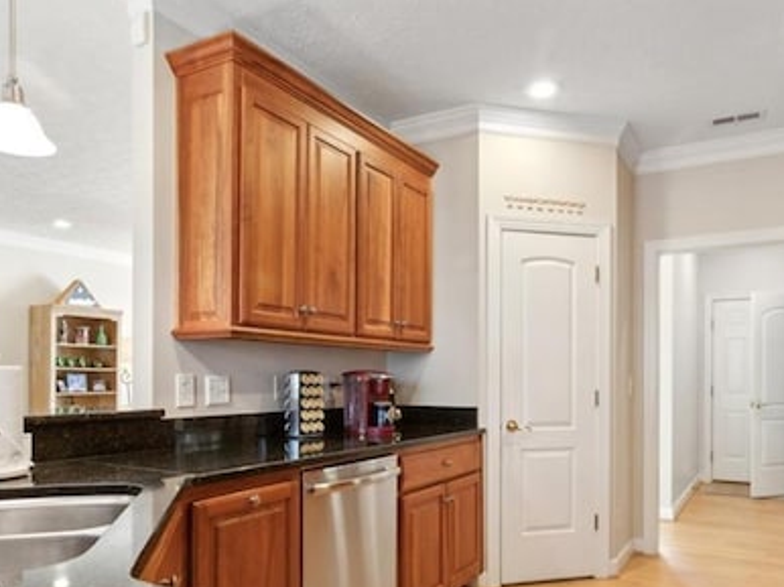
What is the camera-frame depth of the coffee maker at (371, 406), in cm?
300.8
